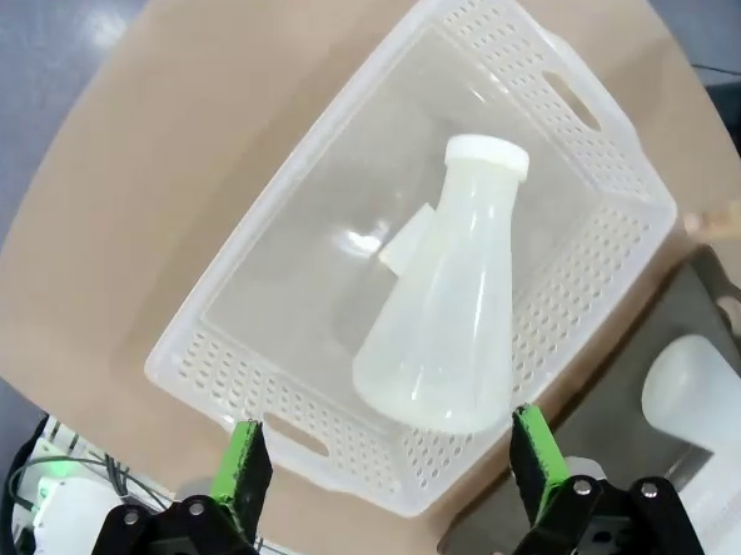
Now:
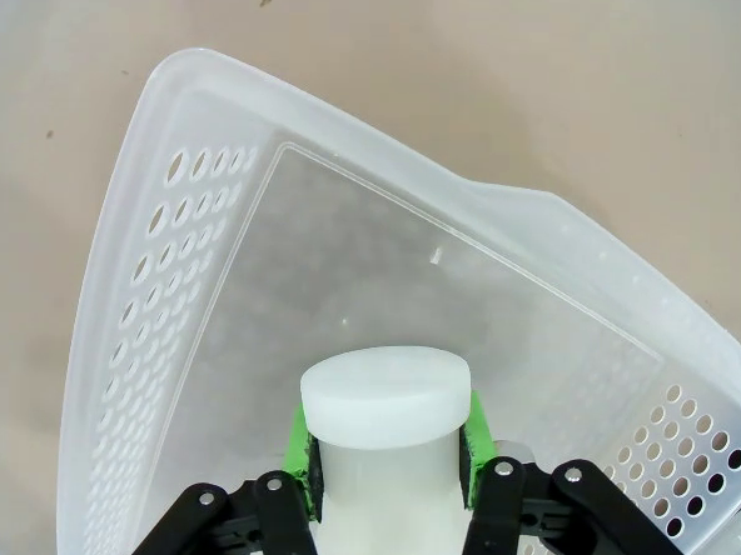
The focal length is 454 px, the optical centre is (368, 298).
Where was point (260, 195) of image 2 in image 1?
[403, 60]
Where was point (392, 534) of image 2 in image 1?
[482, 209]
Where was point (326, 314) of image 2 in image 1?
[426, 126]
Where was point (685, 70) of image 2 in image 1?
[600, 38]
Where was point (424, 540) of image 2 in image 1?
[497, 216]
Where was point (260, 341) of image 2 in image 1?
[388, 137]
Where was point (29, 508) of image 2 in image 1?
[127, 306]
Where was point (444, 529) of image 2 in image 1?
[505, 213]
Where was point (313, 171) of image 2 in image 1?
[429, 54]
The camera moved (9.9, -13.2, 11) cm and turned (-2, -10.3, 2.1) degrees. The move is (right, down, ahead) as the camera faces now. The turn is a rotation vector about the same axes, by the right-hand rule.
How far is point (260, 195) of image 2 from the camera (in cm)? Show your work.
In image 1: (403, 60)
Lens distortion: too large to triangulate
Estimated depth ≈ 14.4 cm
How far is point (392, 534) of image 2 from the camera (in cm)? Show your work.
In image 1: (482, 209)
Lens distortion: too large to triangulate
Estimated depth ≈ 12.1 cm
